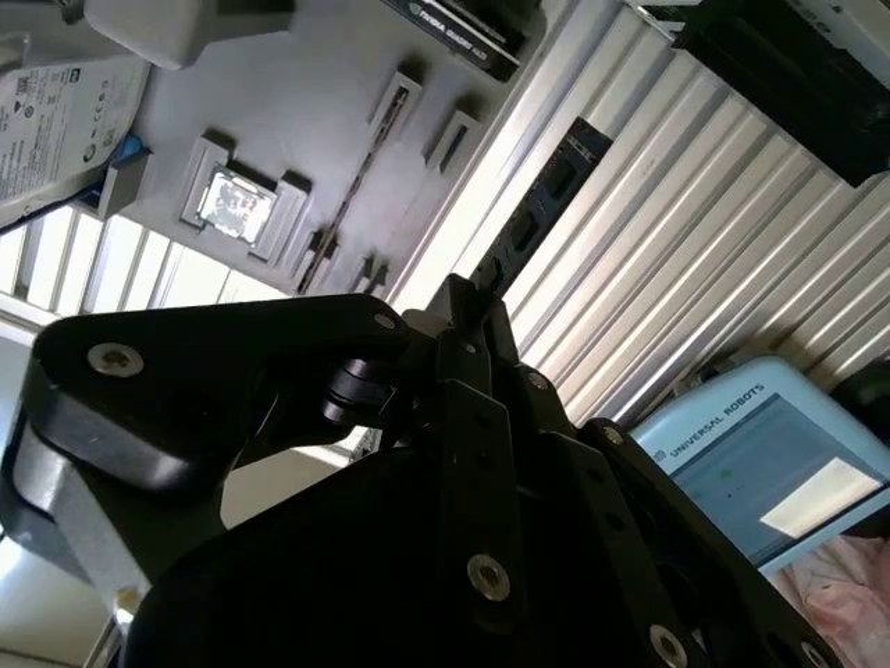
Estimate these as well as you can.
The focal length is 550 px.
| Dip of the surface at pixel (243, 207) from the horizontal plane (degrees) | 2 deg |
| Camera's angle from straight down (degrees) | 33 deg |
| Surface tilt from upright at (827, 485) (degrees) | 87 deg |
